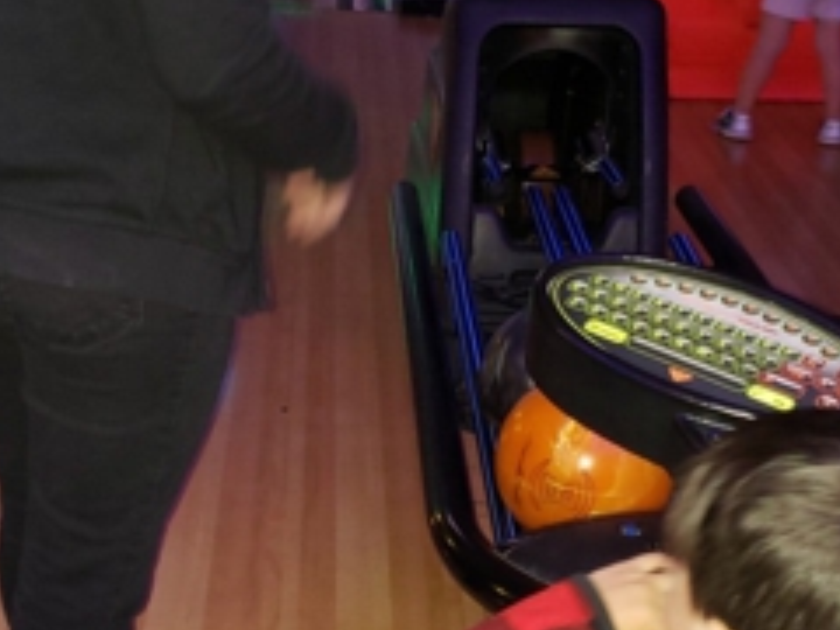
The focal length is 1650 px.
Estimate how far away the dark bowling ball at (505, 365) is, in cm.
198.0
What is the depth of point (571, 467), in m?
1.791
